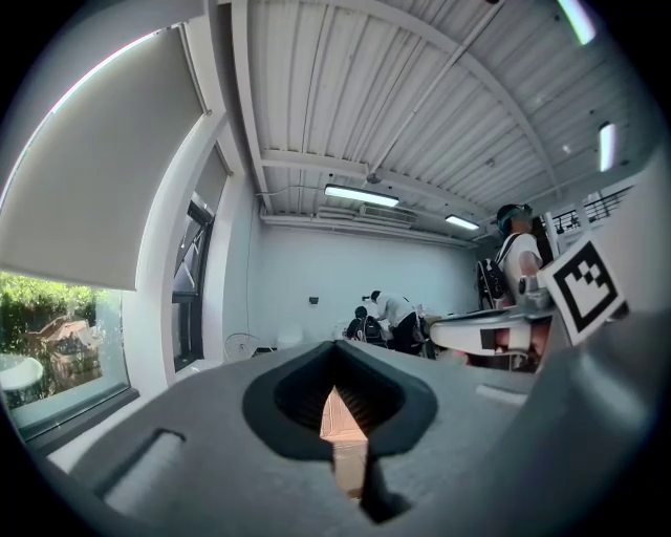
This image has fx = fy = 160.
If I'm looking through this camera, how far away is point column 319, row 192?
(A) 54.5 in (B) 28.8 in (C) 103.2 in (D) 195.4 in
(C) 103.2 in
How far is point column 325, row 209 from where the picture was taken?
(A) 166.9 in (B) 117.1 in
(B) 117.1 in
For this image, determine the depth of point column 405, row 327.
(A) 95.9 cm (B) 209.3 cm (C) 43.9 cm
(B) 209.3 cm
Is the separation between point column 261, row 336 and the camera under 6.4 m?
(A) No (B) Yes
(B) Yes
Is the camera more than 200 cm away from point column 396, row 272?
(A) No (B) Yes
(B) Yes
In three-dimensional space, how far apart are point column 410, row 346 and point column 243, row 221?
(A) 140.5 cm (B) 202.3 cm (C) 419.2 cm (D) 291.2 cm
(D) 291.2 cm
